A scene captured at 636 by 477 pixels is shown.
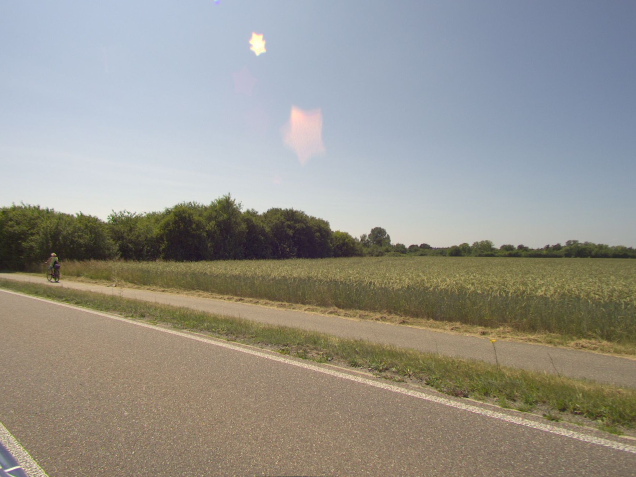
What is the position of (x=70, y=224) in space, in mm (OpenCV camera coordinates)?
(-21546, -1200, 33293)

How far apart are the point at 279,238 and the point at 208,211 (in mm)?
9644

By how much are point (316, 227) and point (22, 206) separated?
33.5 meters

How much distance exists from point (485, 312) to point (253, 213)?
1710 inches

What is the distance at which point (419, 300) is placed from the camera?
38.7 feet

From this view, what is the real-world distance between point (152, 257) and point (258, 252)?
38.9 feet

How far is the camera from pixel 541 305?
9.99 metres

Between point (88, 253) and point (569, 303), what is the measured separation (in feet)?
114

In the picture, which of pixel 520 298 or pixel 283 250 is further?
pixel 283 250

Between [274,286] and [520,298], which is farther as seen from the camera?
[274,286]

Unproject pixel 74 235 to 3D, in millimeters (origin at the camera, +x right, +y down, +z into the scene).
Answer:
(-20533, -219, 32246)

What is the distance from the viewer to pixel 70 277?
26.2 meters

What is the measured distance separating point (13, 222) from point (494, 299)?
125ft

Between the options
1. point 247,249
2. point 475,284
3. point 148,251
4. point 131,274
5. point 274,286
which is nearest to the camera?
point 475,284

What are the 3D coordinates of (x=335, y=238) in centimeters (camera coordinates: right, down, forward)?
(287, 6, 6612)

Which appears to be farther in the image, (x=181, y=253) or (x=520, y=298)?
(x=181, y=253)

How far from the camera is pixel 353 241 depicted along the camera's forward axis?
68996 millimetres

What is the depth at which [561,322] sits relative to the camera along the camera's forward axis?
9.62 metres

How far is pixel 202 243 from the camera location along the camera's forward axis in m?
41.1

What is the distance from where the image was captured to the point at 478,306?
1083 centimetres

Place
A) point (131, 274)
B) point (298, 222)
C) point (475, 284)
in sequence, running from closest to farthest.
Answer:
1. point (475, 284)
2. point (131, 274)
3. point (298, 222)

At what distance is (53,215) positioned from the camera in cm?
3480

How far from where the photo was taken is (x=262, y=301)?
15.1 meters
